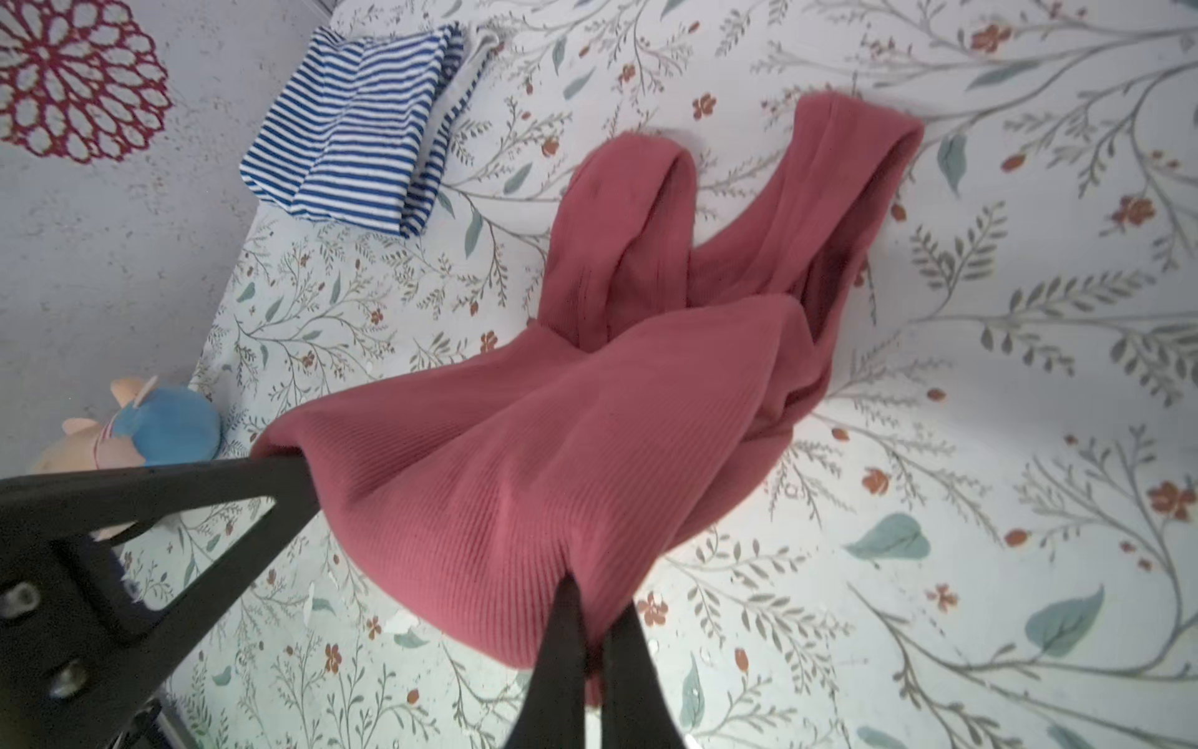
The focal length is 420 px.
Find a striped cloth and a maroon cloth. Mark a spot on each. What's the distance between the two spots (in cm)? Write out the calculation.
Striped cloth: at (351, 144), depth ≈ 37.7 cm
Maroon cloth: at (438, 487), depth ≈ 11.4 cm
Difference in the image plane ≈ 28.0 cm
Depth difference = 37.7 - 11.4 = 26.3 cm
Total distance = sqrt(difference in the image plane^2 + depth difference^2) = sqrt(28.0^2 + 26.3^2) = 38.4 cm
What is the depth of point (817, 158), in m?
0.230
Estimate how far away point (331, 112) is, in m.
0.414
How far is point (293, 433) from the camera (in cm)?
13.3
